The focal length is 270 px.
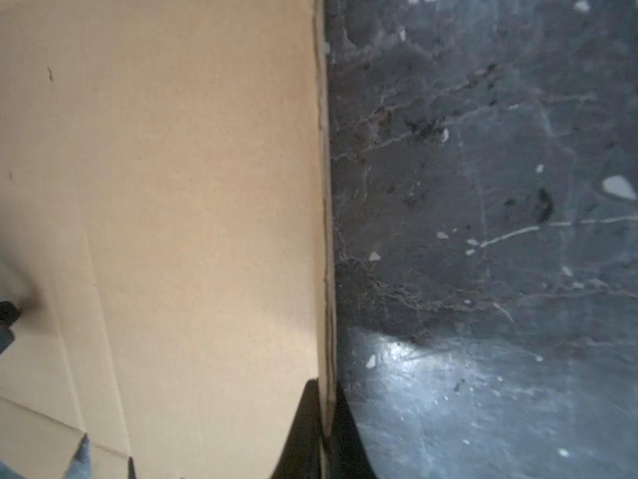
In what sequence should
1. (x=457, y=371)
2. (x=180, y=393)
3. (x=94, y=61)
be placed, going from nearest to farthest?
(x=457, y=371) < (x=94, y=61) < (x=180, y=393)

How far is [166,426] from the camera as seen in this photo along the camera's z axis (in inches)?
6.47

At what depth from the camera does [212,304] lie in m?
0.133

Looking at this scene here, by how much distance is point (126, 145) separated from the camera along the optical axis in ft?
0.428

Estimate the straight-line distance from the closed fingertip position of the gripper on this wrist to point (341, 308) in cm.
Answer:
3.4

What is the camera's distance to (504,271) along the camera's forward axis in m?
0.094

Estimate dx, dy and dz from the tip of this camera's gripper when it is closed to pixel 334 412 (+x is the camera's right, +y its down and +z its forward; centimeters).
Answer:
(0.3, -0.5, -2.0)

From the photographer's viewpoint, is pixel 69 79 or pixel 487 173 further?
pixel 69 79

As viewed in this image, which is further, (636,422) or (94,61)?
(94,61)

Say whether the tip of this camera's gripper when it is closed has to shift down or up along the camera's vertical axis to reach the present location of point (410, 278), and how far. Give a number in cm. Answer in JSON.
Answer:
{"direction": "up", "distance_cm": 3.6}

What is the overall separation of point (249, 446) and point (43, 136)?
19.4 centimetres

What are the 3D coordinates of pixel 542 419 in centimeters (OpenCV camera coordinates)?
(8.4, 6.3, 9.9)

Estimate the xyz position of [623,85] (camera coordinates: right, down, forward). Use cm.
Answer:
(8.7, -4.1, 7.5)

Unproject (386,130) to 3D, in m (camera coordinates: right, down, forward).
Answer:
(0.025, -0.038, 0.099)

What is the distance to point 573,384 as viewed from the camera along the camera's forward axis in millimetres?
94

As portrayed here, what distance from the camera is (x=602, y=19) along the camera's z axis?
7.4cm

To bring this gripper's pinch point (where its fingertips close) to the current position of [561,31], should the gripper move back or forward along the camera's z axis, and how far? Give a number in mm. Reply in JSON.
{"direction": "back", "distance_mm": 17}

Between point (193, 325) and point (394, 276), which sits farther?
point (193, 325)

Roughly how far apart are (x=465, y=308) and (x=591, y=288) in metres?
0.038

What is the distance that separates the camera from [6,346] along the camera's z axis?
6.96 inches

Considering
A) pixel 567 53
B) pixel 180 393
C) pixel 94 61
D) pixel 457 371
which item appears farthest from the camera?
pixel 180 393

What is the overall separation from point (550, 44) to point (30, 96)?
234mm

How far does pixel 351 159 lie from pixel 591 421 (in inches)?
4.90

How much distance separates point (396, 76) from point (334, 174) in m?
0.039

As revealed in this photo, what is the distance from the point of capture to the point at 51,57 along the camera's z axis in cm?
13.5

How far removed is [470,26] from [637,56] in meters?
0.045

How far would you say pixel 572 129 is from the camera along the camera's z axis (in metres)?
0.081
